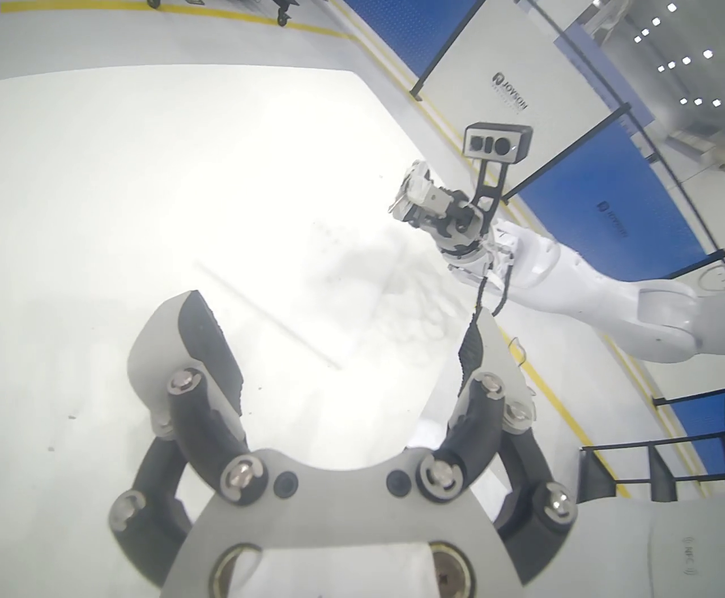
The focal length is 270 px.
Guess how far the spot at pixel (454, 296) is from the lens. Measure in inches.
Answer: 20.6 inches from the camera.
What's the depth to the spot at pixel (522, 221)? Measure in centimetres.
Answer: 292.6 centimetres or so.
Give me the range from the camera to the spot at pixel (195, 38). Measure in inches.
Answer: The spot at pixel (195, 38) sits about 57.0 inches away.
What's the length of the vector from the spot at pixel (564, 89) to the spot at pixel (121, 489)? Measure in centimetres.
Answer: ~340.5 centimetres
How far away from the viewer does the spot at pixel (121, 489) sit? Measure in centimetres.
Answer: 18.4 centimetres.
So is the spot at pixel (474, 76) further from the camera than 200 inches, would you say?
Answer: no
